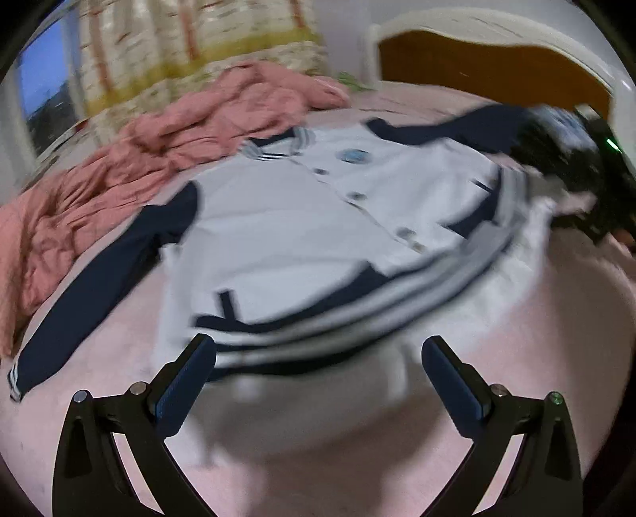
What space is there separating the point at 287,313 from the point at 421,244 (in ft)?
0.516

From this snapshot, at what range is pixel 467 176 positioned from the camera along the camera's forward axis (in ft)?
1.105

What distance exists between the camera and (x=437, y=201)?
301 mm

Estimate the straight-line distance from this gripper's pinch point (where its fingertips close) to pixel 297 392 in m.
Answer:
0.067

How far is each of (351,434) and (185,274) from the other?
243 mm

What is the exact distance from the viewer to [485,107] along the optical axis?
0.455m

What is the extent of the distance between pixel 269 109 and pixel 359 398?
2.341ft

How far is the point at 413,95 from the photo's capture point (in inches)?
25.17

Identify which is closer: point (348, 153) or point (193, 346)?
point (193, 346)

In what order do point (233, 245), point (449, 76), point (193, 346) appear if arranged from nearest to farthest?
point (193, 346), point (233, 245), point (449, 76)

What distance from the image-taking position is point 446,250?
0.234 meters

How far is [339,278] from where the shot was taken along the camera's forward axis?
9.20 inches

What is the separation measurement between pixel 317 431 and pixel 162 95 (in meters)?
1.187

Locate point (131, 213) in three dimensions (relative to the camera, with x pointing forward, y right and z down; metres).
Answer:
(0.458, -0.446, -0.125)

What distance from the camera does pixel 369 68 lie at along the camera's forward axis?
112.0 centimetres

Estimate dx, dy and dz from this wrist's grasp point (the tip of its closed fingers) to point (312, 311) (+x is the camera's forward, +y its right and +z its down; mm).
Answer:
(79, -3, 5)

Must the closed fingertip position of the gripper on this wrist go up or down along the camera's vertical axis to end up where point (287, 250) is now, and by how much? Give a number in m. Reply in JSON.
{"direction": "up", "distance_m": 0.052}

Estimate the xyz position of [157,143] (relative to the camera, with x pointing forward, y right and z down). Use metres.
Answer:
(0.507, -0.437, -0.337)

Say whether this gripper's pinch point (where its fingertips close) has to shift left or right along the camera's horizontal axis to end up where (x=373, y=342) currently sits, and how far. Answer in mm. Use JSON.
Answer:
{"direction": "right", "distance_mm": 45}

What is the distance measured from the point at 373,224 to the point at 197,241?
0.783 feet

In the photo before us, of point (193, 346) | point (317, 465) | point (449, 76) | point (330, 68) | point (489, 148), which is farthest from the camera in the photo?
point (330, 68)

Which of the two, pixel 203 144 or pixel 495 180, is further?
pixel 203 144

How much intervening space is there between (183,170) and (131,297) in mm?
464

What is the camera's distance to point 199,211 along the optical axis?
37.9cm

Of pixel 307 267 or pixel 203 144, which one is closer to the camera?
pixel 307 267

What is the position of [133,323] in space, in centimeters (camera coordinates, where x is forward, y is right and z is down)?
(23.2, -22.3, 7.0)

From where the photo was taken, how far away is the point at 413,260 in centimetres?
23.4
